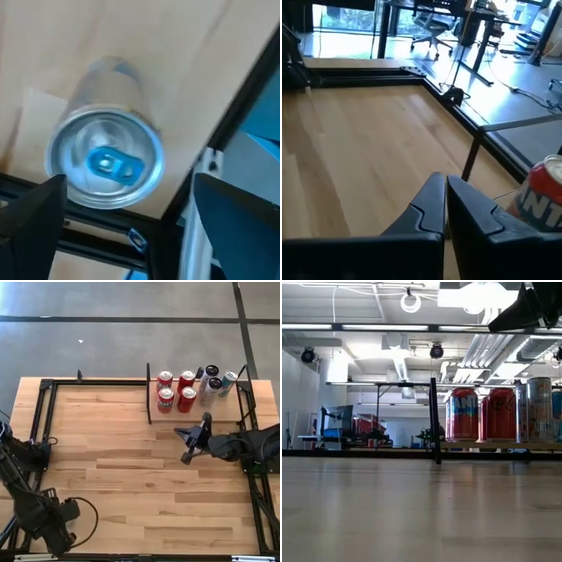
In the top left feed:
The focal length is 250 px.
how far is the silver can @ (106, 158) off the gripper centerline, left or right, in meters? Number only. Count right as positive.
-0.012
